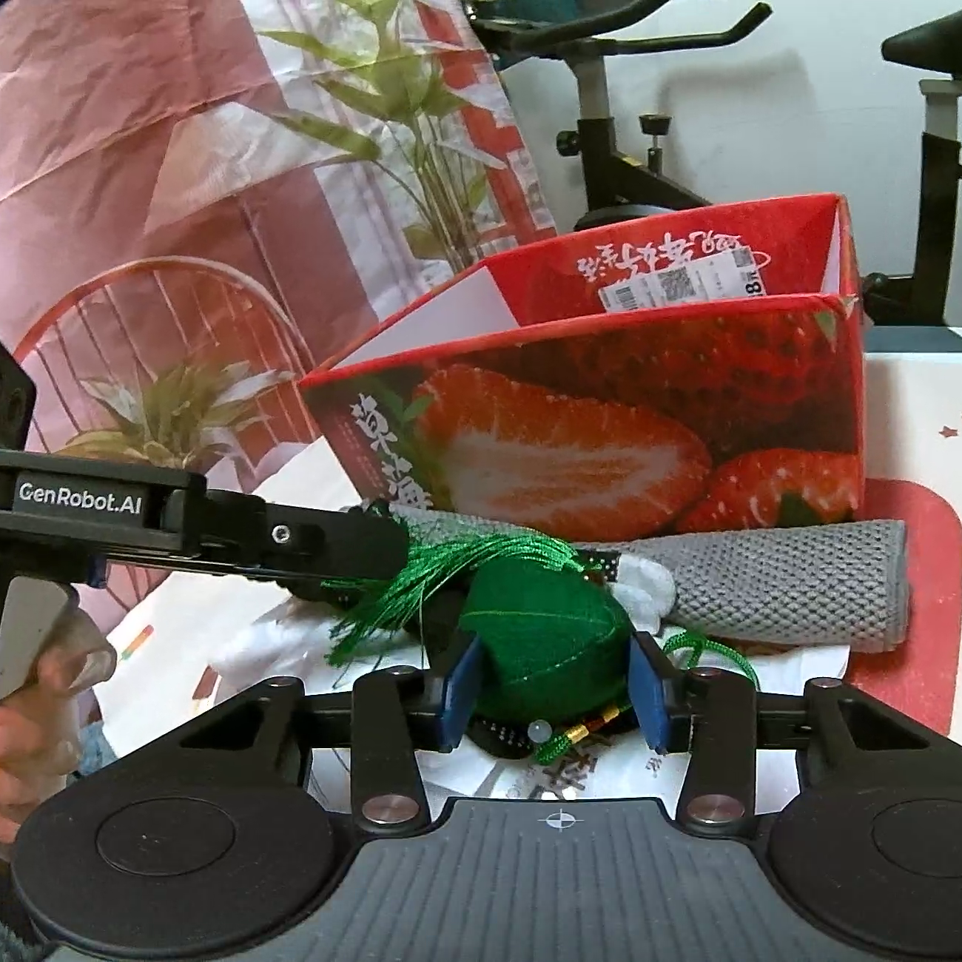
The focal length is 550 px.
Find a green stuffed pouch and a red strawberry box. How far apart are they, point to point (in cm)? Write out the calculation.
Green stuffed pouch: at (553, 633), depth: about 14.6 cm
Red strawberry box: at (656, 375), depth: about 19.1 cm
Offset in the image plane: about 8.9 cm
Depth offset = 19.1 - 14.6 = 4.5 cm
Total distance = sqrt(offset in the image plane^2 + depth offset^2) = sqrt(8.9^2 + 4.5^2) = 10.0 cm
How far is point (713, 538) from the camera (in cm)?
21.5
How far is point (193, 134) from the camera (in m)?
0.389
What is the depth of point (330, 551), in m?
0.145
